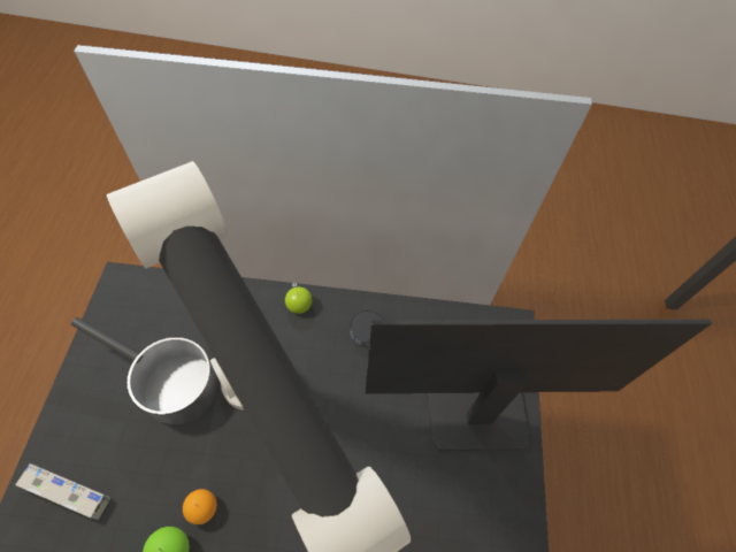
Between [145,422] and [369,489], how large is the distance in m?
0.776

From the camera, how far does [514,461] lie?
113.6 centimetres

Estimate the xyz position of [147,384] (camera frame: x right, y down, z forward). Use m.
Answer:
(-0.508, 0.251, 1.192)

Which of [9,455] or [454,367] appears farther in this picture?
[9,455]

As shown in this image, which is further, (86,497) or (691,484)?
(691,484)

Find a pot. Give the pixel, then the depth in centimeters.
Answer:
[165,376], 120.3 centimeters

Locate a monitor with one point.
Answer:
(507,365)

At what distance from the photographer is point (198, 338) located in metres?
1.260

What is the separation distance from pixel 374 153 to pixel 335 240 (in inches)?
16.67

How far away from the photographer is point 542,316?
2.344 meters

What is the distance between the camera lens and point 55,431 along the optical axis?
1.135m

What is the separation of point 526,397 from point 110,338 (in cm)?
95.0

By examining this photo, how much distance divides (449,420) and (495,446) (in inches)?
4.45

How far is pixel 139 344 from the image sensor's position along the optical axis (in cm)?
124.7

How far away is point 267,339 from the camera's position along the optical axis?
0.575m

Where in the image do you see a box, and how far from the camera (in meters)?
(63, 491), 1.038 meters

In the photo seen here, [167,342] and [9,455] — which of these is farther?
[9,455]

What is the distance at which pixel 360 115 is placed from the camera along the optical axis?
1.216 m

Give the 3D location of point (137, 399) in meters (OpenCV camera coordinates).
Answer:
(-0.494, 0.265, 1.107)

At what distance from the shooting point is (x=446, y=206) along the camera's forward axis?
1.462 m
